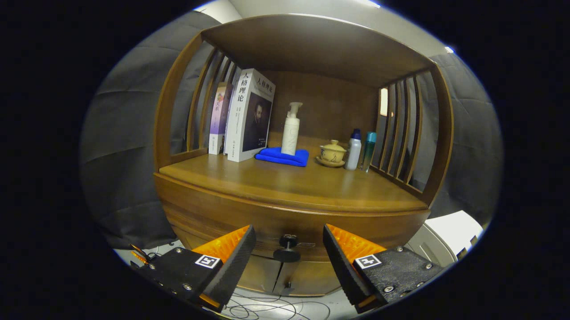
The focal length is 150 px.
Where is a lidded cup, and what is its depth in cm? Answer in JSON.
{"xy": [332, 154], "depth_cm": 38.6}
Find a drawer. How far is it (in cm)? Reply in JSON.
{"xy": [209, 218], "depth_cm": 19.2}
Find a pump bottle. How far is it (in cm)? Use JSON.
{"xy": [291, 130], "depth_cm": 40.0}
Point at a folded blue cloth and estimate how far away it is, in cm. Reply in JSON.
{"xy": [282, 156], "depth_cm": 37.2}
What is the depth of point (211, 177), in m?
0.224
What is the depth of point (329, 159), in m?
0.393
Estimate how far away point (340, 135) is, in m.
0.496
